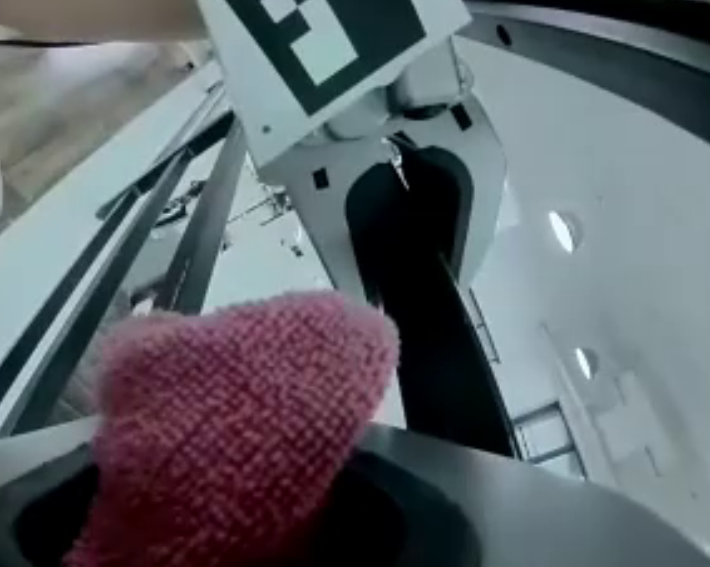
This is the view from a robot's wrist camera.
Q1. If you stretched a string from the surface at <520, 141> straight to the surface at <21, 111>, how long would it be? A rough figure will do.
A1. Approximately 585 centimetres.

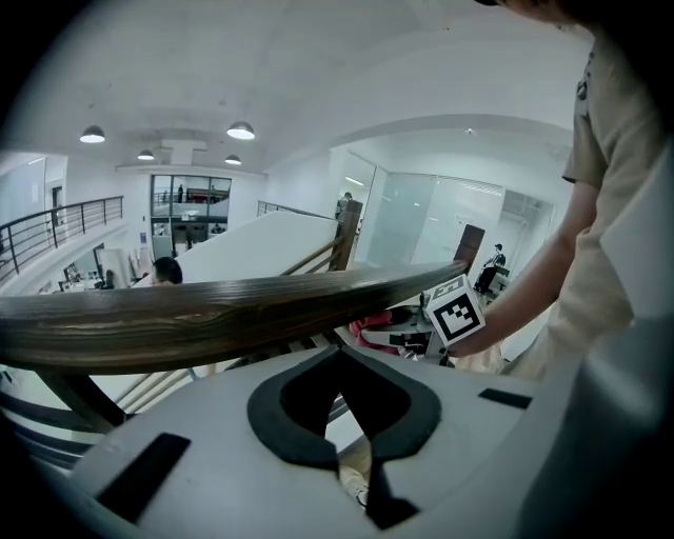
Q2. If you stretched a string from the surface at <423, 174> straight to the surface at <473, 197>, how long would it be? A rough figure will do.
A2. Approximately 116 centimetres.

